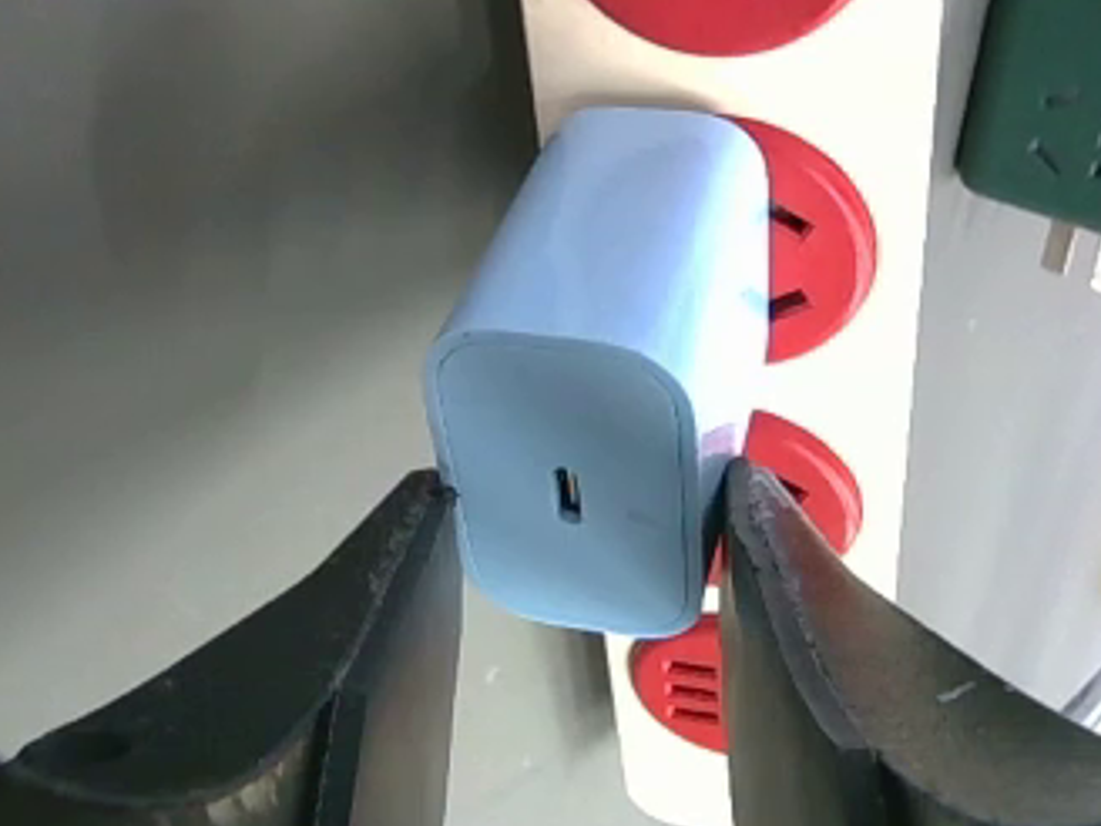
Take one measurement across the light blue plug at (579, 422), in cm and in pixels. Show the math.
Physical size ≈ 5.9 cm
Edge pixels: (528, 617), (663, 111)
Size in pixels = √((663 - 528)² + (617 - 111)²) = 524 px
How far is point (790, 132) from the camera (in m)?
0.15
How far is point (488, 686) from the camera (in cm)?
22.1
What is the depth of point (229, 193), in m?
0.14
